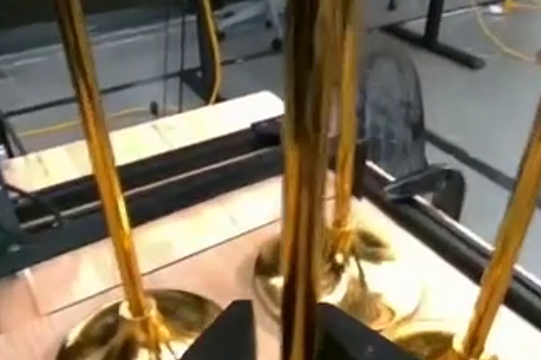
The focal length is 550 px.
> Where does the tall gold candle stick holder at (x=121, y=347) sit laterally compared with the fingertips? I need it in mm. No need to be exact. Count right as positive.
-50
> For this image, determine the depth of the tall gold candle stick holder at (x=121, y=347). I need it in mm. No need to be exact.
181
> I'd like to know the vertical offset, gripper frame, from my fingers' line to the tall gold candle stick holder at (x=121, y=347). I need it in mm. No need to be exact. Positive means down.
+45
